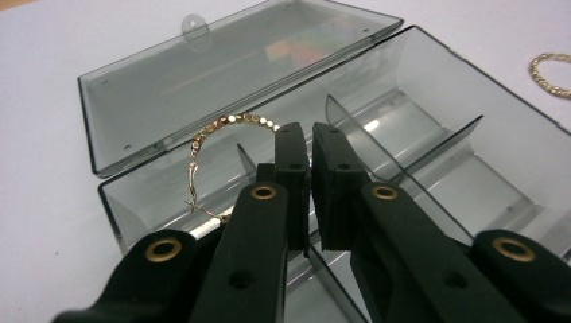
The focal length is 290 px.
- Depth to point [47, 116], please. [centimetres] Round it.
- 20 cm
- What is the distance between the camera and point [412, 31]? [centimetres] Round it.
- 17 cm
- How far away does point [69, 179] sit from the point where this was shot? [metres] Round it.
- 0.17 m
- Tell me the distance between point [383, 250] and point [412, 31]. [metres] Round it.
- 0.15 m
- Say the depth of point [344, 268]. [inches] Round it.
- 6 in
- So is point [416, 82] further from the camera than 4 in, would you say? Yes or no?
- Yes
